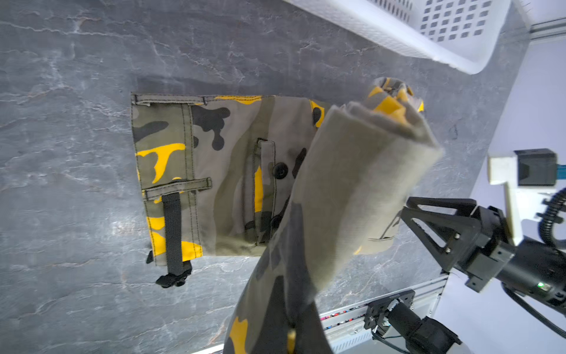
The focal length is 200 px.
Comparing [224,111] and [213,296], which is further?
[213,296]

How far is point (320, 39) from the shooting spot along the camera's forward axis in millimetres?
262

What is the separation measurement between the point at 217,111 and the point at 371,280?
18.98 inches

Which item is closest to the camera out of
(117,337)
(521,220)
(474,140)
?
(521,220)

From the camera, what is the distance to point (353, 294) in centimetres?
45.2

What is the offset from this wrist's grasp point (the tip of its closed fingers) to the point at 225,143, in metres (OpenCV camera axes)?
(-0.064, -0.082, 0.120)

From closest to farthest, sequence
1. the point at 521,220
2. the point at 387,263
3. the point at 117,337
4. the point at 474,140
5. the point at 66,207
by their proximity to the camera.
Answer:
1. the point at 66,207
2. the point at 521,220
3. the point at 117,337
4. the point at 387,263
5. the point at 474,140

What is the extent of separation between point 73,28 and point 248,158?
0.175m

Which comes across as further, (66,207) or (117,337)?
(117,337)

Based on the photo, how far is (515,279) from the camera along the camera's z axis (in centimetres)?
21.5

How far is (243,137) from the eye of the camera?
0.720 ft

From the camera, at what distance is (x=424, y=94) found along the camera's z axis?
0.387 metres

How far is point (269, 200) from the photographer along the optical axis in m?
0.235

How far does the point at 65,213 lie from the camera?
190mm

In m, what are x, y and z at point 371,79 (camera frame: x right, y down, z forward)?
(0.137, -0.142, 0.319)

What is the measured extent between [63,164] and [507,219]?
45.2cm

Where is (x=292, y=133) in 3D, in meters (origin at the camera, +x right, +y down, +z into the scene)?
(0.008, -0.045, 0.233)

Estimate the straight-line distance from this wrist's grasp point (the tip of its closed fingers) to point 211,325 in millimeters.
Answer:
283

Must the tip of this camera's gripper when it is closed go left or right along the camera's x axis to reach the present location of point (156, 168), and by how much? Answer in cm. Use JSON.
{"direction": "left", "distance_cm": 12.4}

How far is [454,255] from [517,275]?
2.20 inches

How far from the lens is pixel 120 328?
240 millimetres

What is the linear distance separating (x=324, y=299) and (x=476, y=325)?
2.051 ft

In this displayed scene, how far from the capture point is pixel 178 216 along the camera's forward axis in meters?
0.210

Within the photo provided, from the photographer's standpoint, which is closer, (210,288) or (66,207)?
(66,207)

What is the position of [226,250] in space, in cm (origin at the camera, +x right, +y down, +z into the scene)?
(-7.2, 8.5, 24.1)

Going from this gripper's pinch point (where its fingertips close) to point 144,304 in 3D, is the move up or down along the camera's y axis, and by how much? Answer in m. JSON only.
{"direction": "down", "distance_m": 0.100}

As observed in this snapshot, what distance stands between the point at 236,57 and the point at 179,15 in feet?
0.198
